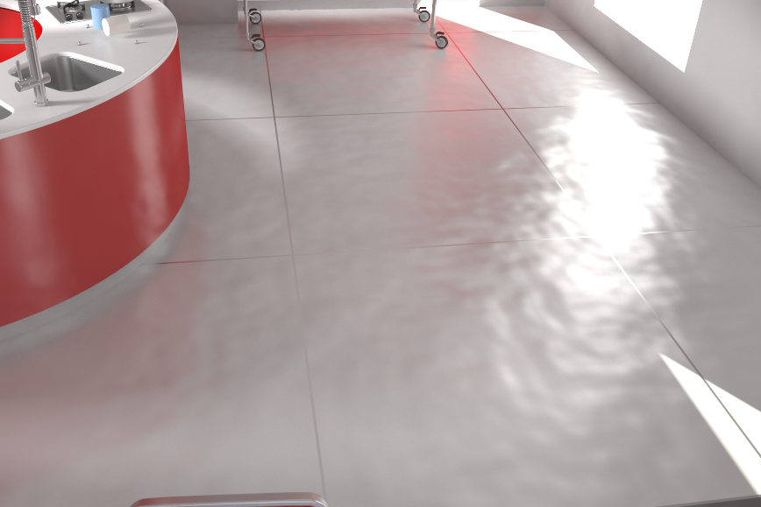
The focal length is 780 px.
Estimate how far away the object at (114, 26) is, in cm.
352.6
